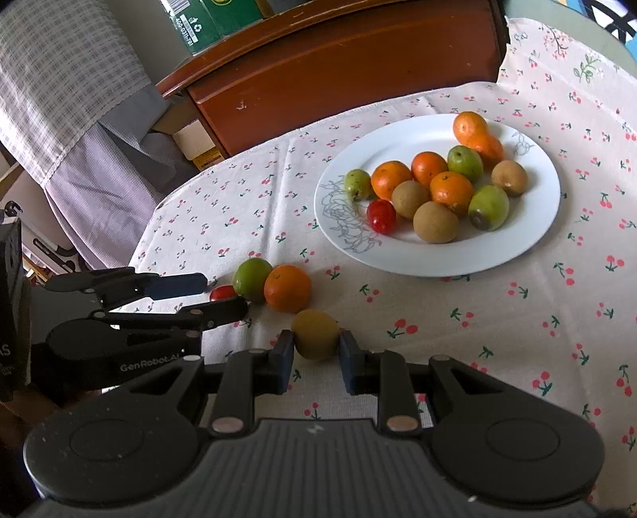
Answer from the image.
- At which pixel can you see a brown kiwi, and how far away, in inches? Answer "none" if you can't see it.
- <315, 334>, 6 inches
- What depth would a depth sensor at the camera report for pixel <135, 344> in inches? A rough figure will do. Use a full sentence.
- Relative to the camera, pixel <135, 344> sits at a depth of 5 inches.
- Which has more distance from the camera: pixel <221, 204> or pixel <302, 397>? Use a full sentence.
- Between pixel <221, 204> and pixel <302, 397>, the one that lies farther from the camera is pixel <221, 204>.
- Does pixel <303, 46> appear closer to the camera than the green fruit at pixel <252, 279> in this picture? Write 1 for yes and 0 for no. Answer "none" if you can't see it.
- 0
